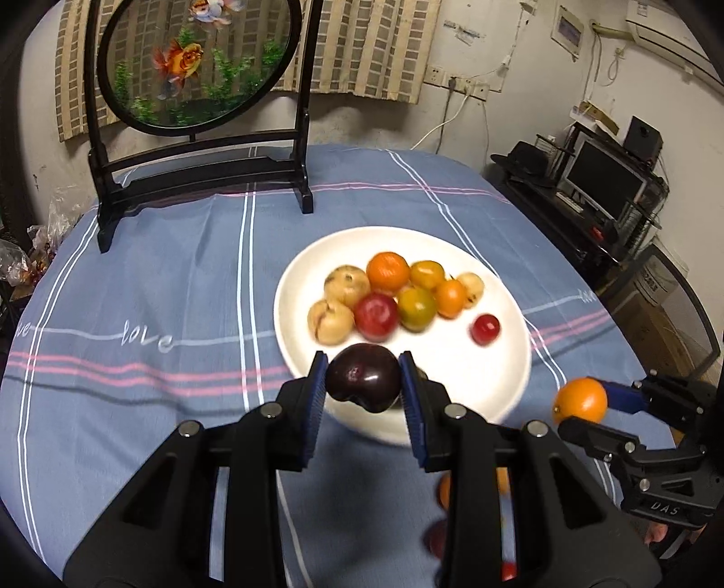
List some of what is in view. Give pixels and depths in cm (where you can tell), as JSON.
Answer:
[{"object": "small red fruit", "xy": [484, 329], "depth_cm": 25.6}, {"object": "red plum", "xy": [376, 316], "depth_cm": 23.2}, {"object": "dark purple plum", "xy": [362, 382], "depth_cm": 10.5}, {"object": "black-framed round goldfish screen", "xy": [199, 62]}, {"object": "white plate", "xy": [452, 375], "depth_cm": 24.2}]

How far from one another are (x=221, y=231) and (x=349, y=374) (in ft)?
1.024

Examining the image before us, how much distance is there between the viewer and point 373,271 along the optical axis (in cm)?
27.6

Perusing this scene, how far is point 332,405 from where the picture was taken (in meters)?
0.180

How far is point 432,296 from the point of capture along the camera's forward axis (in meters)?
0.285

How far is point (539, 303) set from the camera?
0.325m

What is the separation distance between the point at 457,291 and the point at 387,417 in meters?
0.145

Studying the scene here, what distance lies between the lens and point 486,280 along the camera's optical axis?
31.0 centimetres

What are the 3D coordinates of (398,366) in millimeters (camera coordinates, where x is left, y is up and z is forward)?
(-16, -34, 115)

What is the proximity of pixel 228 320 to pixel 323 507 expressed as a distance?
0.189 metres

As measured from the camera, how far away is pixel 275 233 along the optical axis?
35.5cm

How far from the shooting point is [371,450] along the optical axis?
189 millimetres

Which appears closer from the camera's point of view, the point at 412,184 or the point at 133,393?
the point at 133,393

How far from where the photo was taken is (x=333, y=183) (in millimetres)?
456

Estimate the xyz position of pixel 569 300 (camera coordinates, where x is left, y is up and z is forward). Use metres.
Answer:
(-0.317, -0.020, 0.337)

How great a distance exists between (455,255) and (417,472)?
0.819 ft

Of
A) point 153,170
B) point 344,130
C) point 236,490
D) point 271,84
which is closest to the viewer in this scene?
point 236,490

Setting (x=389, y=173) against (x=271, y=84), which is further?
(x=389, y=173)
